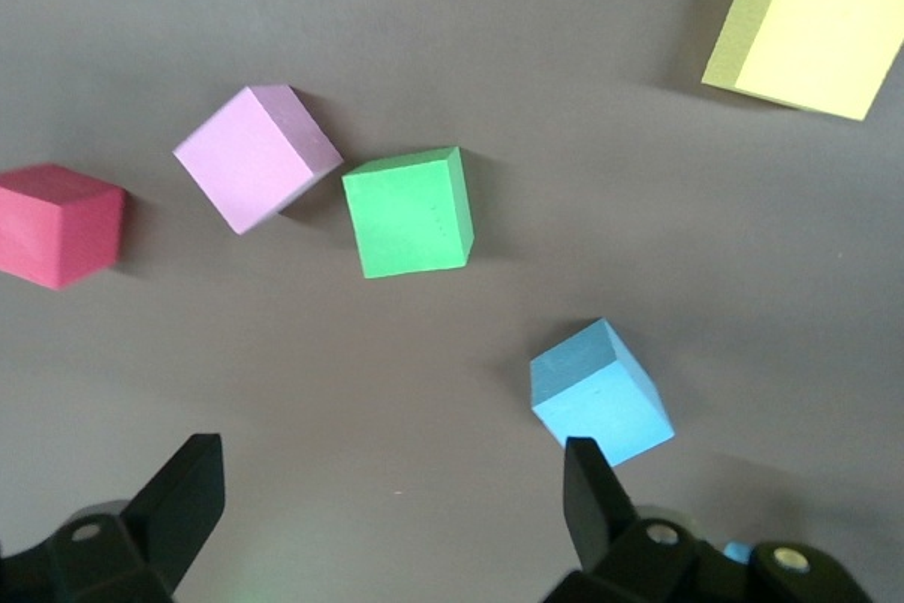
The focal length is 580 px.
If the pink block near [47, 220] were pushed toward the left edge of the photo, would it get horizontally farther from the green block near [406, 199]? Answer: yes
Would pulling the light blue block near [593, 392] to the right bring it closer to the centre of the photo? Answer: no
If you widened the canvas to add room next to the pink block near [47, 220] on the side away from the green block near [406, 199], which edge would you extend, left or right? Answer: left
